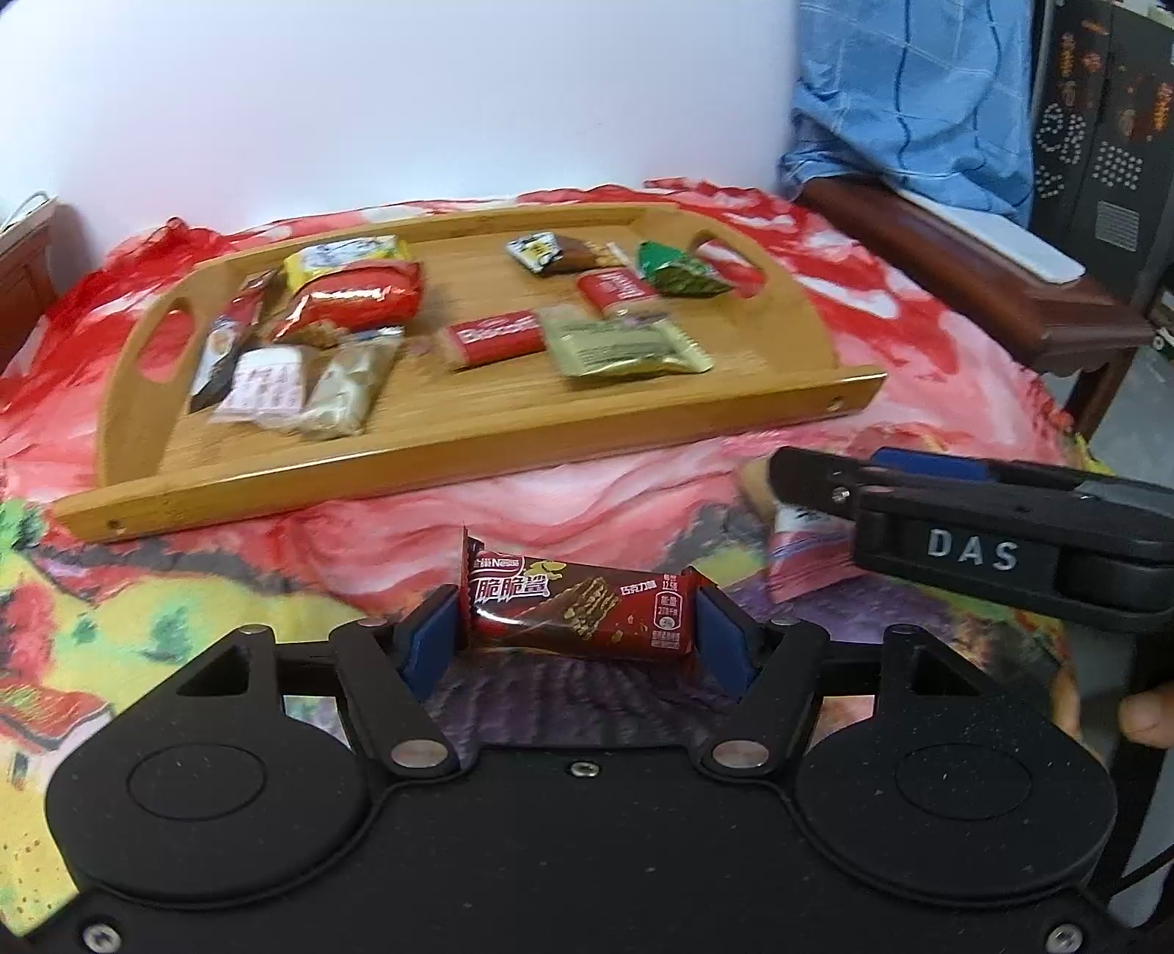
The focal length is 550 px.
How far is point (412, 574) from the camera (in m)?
0.178
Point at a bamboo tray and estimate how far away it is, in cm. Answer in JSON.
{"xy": [789, 346], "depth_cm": 26.1}
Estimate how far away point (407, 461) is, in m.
0.187
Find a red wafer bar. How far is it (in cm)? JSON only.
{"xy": [515, 601], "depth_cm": 13.3}
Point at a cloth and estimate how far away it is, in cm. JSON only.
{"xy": [915, 94], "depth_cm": 51.4}
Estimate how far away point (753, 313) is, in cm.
28.5
